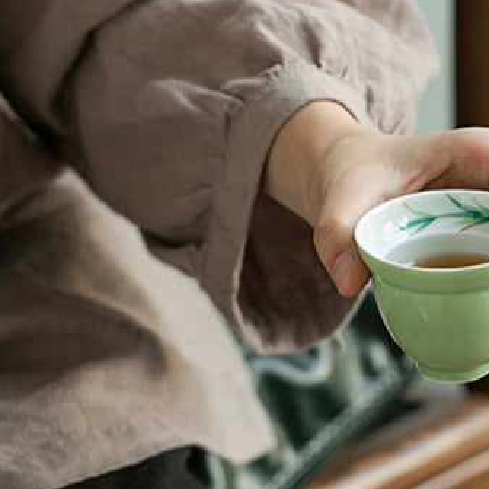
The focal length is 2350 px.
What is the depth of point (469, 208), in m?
0.961
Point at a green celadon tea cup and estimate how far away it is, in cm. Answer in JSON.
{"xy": [450, 275], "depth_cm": 91.3}
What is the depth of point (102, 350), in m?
1.097
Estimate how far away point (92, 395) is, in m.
1.067
